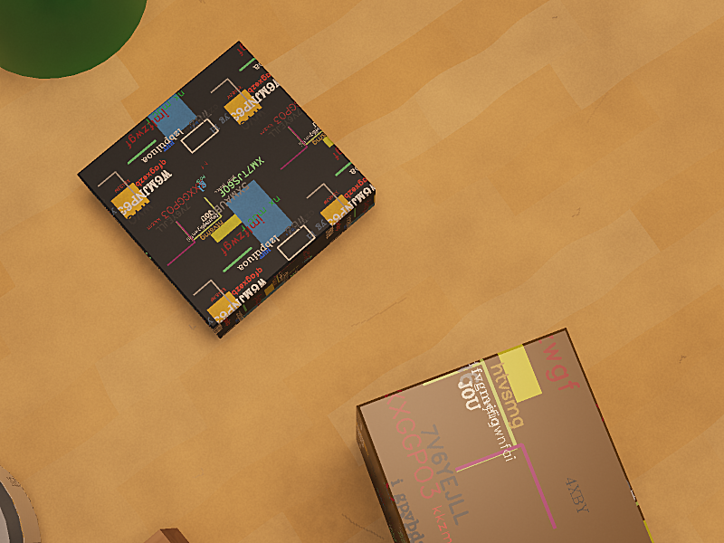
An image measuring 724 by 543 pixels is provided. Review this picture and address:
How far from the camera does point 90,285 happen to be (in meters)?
0.51

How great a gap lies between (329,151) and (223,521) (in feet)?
0.51

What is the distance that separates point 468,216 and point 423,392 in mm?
186

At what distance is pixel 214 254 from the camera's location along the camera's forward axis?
19.16 inches

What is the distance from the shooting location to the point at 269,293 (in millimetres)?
506

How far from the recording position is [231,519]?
49.4 centimetres

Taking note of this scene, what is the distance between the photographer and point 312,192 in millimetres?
492

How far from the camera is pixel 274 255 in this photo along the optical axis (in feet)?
1.60

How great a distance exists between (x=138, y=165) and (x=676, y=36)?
23.9 centimetres

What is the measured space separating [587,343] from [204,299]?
0.16 m

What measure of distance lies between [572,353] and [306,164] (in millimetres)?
181

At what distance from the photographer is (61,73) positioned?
1.726 feet

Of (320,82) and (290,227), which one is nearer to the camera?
(290,227)

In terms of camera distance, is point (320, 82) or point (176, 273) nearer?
point (176, 273)

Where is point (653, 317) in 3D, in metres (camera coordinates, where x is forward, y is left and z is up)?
(0.511, -0.122, -0.019)

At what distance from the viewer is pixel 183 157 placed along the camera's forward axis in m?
0.49

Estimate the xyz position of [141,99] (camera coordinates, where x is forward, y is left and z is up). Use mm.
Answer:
(529, 95, 74)

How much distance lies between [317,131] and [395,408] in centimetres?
18.2

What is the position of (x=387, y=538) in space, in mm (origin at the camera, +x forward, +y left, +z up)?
(493, -10, -107)

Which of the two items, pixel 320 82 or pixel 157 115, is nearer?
pixel 157 115

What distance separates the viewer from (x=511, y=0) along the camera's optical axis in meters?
0.54
